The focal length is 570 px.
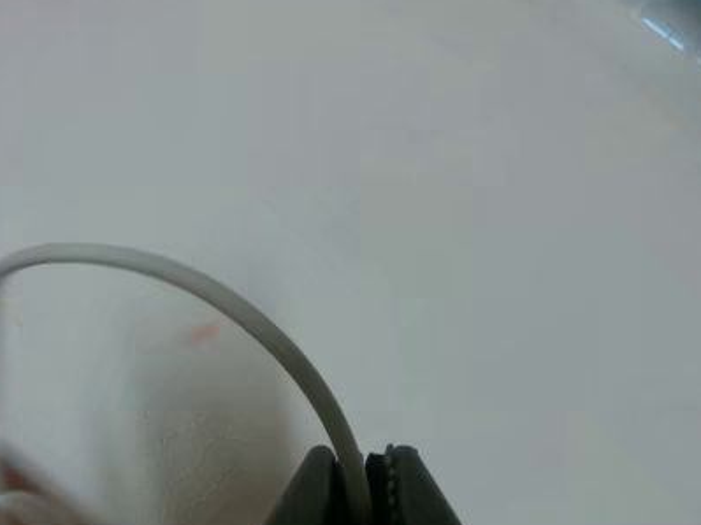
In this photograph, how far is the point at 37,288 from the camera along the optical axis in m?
0.300

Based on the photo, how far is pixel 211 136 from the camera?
25.3 centimetres

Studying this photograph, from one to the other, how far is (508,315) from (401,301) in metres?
0.044

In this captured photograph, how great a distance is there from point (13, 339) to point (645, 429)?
31.4 cm

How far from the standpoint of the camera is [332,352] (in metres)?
0.253

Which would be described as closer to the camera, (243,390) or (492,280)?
(492,280)

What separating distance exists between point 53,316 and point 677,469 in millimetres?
301

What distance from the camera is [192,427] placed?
287mm

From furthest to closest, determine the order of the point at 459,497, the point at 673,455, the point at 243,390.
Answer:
the point at 243,390, the point at 459,497, the point at 673,455

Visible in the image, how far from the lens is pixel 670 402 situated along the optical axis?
0.220m

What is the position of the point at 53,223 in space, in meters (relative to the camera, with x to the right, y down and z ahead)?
(-0.148, -0.019, 0.289)

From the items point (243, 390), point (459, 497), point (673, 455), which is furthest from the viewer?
point (243, 390)

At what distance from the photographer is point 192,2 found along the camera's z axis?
250 mm

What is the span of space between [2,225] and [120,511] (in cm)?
16.3

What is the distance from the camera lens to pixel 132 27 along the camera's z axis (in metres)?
0.256

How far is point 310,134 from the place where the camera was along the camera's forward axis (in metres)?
0.245

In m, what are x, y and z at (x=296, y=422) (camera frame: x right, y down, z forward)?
(-0.027, 0.079, 0.282)

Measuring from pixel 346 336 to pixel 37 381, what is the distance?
0.593 ft

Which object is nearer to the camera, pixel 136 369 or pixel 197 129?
pixel 197 129

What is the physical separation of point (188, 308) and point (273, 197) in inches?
2.78

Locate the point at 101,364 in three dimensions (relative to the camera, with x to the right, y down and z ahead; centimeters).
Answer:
(-12.8, 5.3, 29.5)

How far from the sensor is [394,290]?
24.0 cm

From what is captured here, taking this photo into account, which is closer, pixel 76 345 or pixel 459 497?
pixel 459 497
